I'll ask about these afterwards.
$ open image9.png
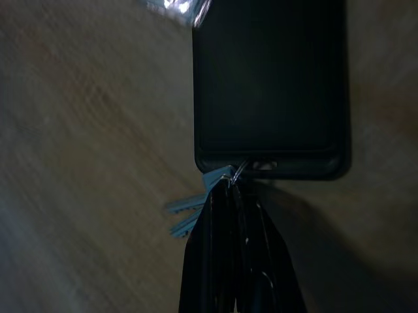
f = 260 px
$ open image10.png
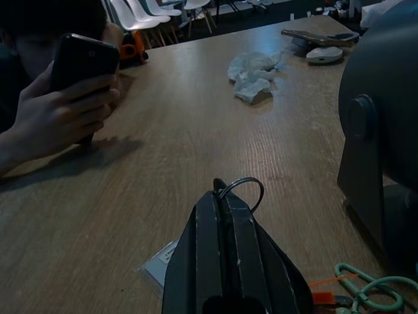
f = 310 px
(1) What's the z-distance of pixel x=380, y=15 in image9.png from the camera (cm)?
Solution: 8.3 cm
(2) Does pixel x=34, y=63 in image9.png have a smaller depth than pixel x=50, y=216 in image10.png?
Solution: Yes
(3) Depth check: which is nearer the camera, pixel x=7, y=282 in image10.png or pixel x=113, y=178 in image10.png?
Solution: Pixel x=7, y=282 in image10.png
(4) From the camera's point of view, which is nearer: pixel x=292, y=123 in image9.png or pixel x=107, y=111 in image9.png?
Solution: Pixel x=292, y=123 in image9.png
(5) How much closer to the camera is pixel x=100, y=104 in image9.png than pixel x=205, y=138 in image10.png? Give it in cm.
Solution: 24.0 cm
